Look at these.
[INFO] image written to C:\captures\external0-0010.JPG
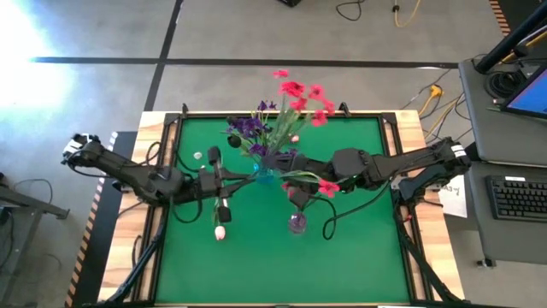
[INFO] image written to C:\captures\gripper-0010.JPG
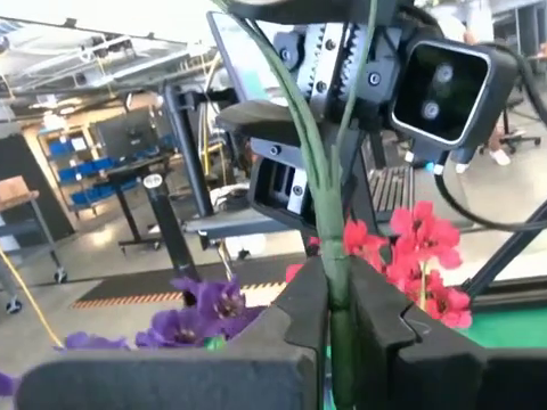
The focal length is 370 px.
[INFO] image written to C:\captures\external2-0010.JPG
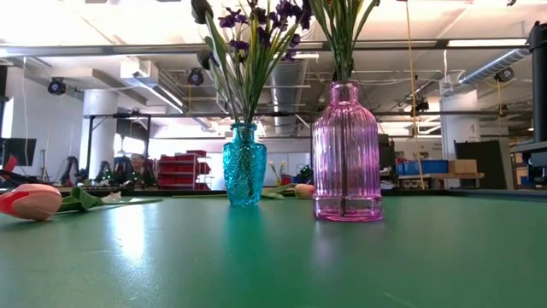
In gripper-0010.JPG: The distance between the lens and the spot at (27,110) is 5.29 metres.
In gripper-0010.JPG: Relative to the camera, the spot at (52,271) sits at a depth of 4.05 metres.
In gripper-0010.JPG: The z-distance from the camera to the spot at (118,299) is 3.13 metres.
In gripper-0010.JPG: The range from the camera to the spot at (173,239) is 2.50 metres.
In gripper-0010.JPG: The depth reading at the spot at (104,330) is 2.68 metres.
